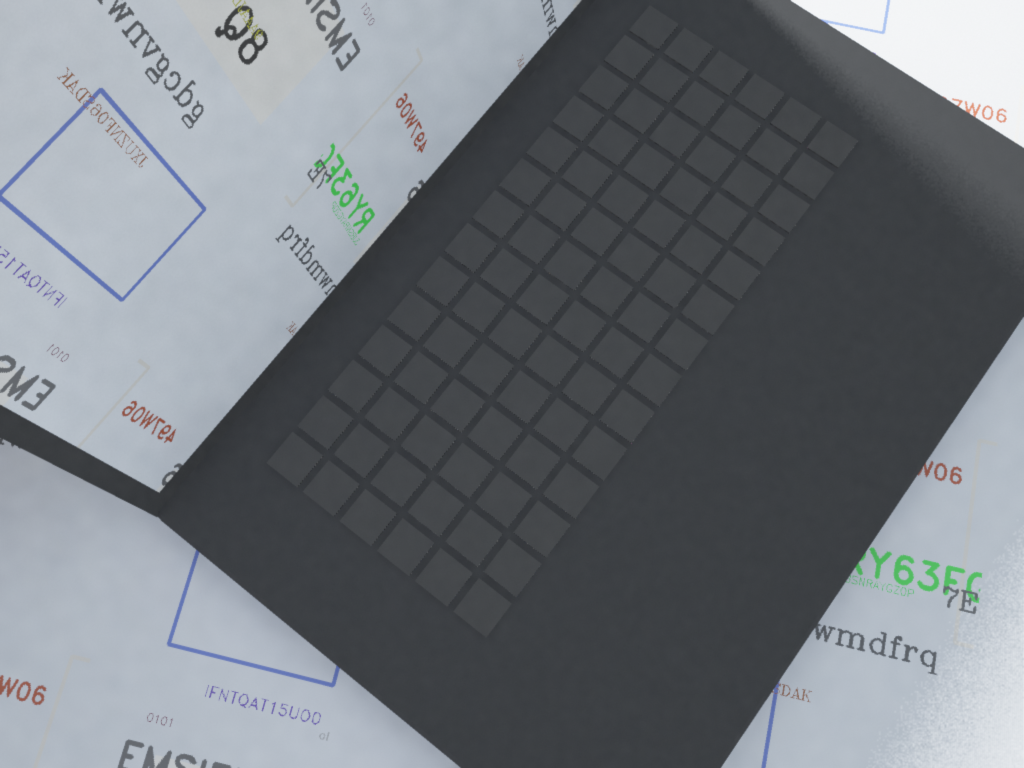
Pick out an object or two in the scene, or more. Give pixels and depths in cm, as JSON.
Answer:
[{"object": "laptop", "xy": [502, 331], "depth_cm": 41.0}]

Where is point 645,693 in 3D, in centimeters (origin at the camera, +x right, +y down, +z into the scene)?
(5.0, 11.7, 37.6)

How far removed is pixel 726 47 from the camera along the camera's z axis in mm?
444

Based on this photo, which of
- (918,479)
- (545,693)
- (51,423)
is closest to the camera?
(51,423)

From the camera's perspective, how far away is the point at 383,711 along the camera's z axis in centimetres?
38.6

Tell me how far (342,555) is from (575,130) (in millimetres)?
205

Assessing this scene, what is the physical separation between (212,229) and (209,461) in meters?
0.11

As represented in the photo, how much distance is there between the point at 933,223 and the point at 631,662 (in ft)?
0.73

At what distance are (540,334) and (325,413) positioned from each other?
0.09 m

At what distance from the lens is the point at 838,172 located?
0.43 m

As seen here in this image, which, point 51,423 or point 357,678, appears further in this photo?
point 357,678

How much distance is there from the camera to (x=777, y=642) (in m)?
0.38

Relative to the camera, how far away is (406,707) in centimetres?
37.5

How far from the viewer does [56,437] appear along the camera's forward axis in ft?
1.08

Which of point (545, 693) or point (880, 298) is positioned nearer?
point (545, 693)

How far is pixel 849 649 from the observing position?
391 millimetres

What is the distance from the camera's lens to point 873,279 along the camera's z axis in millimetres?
417

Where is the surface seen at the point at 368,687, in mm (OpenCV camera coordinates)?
(-54, 115, 377)
